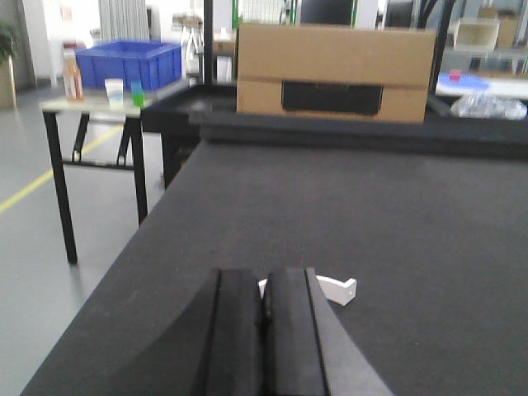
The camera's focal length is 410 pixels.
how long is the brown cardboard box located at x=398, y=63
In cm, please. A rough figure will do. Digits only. 47
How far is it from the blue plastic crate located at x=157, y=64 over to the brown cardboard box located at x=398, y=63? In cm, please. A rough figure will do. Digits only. 114
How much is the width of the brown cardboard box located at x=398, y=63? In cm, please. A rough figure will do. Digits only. 21
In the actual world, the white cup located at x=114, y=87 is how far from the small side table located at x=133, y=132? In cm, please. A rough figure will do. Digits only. 21
